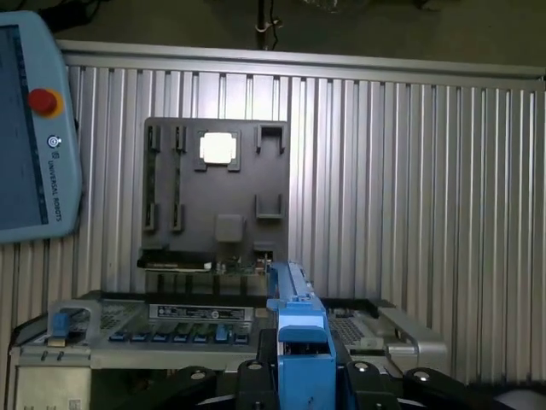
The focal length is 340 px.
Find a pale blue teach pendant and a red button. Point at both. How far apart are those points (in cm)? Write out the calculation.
Pale blue teach pendant: pixel (25, 129), depth ≈ 43.2 cm
Red button: pixel (45, 101), depth ≈ 41.3 cm
Difference in the image plane ≈ 5.0 cm
Depth difference = 43.2 - 41.3 = 1.9 cm
Distance = √(difference in the image plane² + depth difference²) = √(5.0² + 1.9²) = 5.3 cm
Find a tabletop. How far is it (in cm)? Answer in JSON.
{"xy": [409, 171], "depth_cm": 50.0}
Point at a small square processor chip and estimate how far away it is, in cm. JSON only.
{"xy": [218, 147], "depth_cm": 46.1}
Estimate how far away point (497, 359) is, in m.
0.503
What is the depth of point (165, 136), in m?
0.469
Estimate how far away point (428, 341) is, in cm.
33.2
